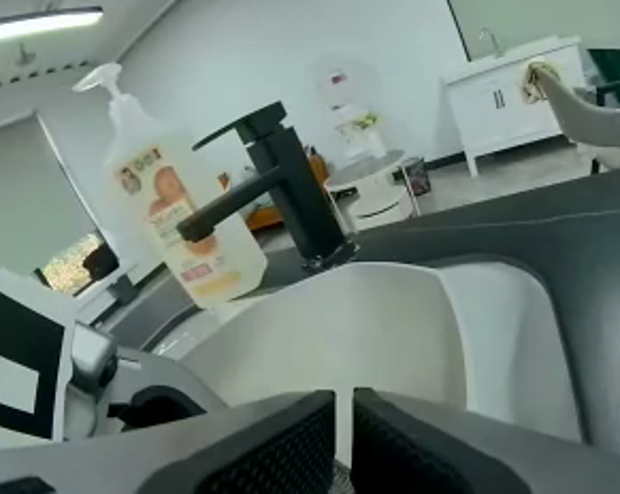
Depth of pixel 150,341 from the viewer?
About 0.42 m

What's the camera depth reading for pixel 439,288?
About 0.20 m

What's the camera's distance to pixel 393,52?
About 2.33 m

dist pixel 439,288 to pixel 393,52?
About 2.75 m

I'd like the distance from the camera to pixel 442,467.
About 0.06 m

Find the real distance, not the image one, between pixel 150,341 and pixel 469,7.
About 2.93 m

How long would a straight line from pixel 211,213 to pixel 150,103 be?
About 4.04 m

